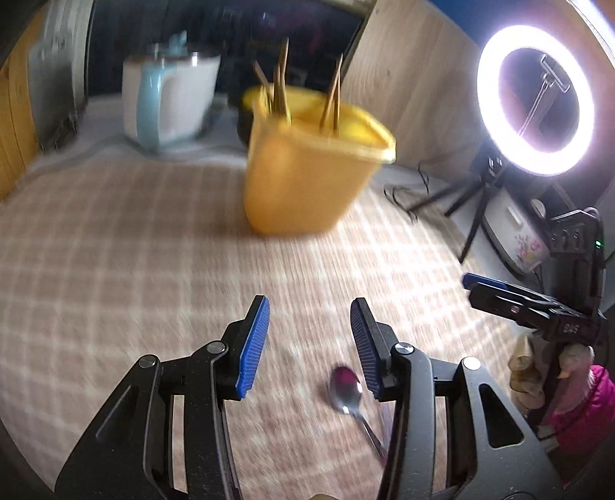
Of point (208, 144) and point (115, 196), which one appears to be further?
point (208, 144)

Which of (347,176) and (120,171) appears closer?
(347,176)

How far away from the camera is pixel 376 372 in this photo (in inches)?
2.74

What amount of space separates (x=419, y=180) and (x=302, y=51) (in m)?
0.433

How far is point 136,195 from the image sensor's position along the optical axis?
240mm

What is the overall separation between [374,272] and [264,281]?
0.477ft

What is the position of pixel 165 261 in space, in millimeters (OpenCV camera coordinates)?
(-144, 18, 209)

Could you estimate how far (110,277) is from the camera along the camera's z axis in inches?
6.78

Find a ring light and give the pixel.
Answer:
[536, 100]

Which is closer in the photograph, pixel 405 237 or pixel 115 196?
pixel 115 196

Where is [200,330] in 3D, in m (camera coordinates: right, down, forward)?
(-0.096, 0.076, 0.184)

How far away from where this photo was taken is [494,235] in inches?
20.01

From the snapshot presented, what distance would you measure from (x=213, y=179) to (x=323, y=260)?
18.7cm

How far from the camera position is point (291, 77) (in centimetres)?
46.1

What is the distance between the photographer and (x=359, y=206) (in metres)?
0.378

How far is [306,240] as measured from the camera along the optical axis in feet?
0.961

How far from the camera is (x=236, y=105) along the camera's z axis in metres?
0.323

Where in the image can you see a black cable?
[395, 197]

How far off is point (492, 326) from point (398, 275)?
0.789ft
